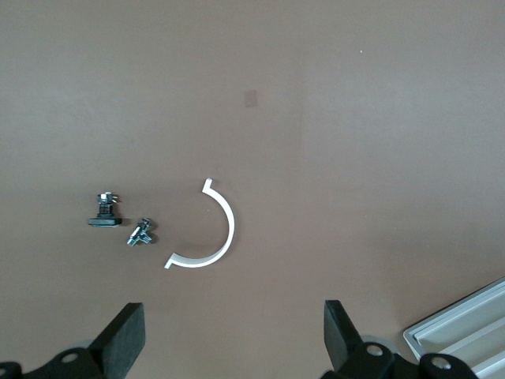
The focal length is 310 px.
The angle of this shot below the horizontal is 81 deg.
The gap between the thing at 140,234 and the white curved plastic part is 4.8 cm.
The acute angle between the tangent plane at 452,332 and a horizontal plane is 64 deg.
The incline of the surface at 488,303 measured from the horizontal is 43 deg.
